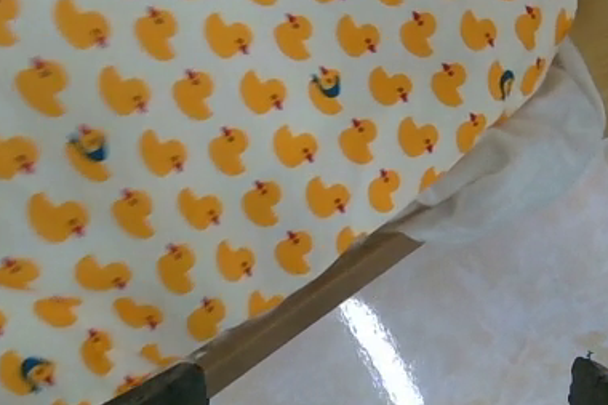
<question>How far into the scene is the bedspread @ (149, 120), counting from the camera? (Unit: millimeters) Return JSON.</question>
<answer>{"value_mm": 207}</answer>
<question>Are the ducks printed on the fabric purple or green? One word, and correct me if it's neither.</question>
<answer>Yellow</answer>
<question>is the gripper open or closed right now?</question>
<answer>The gripper is open, with its two dark tips far apart.</answer>
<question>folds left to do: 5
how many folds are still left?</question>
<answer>There are 5 folds left to do.</answer>
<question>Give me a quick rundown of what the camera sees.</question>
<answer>A white fabric with a repeating yellow duck print covers the upper left, with a brown edge showing beneath it. A plain whitish cloth hangs at the right, over a pale, shiny floor with a bright reflection. Dark gripper tips show at the bottom corners.</answer>
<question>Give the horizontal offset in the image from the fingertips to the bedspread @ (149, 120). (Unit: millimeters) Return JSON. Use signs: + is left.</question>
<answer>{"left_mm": 79}</answer>
